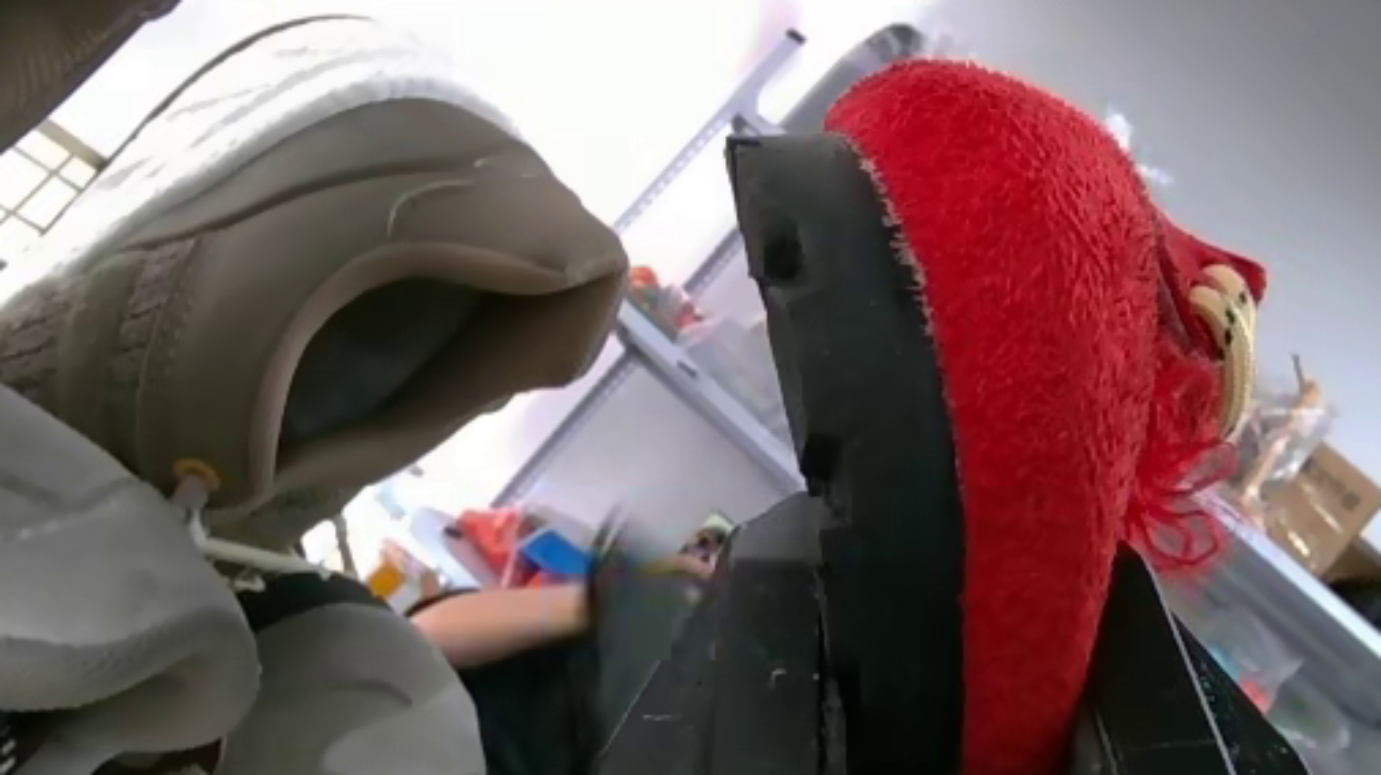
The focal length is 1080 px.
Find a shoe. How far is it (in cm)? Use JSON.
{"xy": [331, 263], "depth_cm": 19.2}
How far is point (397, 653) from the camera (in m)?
0.22
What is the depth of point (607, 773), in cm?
6.3
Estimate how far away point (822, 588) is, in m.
0.07
